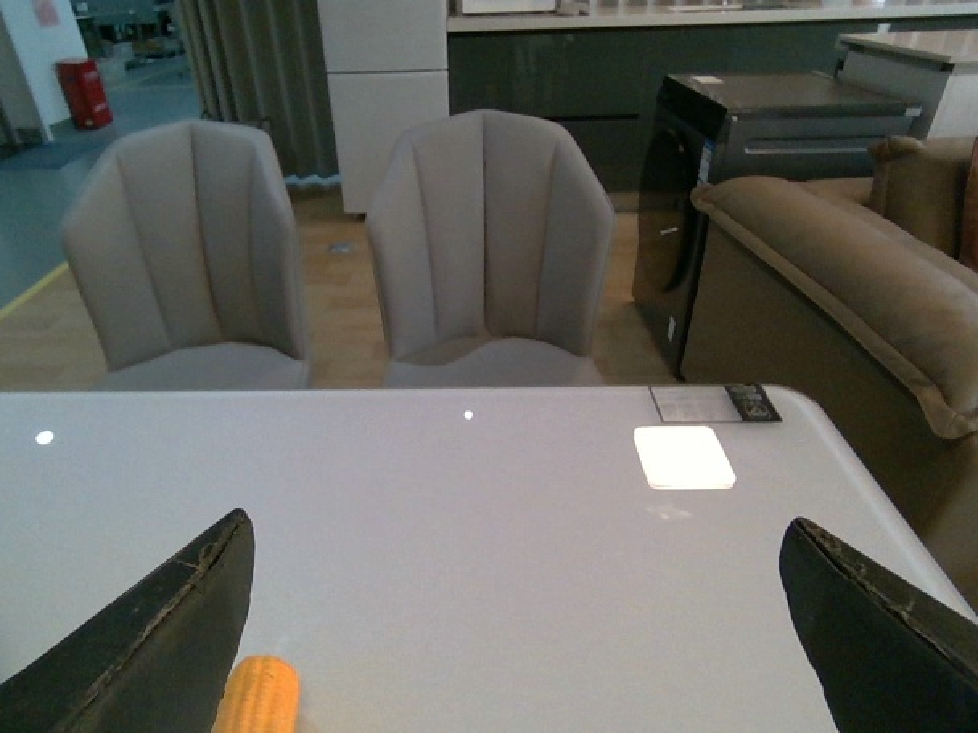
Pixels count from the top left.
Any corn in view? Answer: Yes.
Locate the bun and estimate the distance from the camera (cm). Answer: There isn't a bun in this view.
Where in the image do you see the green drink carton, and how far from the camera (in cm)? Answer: The camera can't see the green drink carton from here.
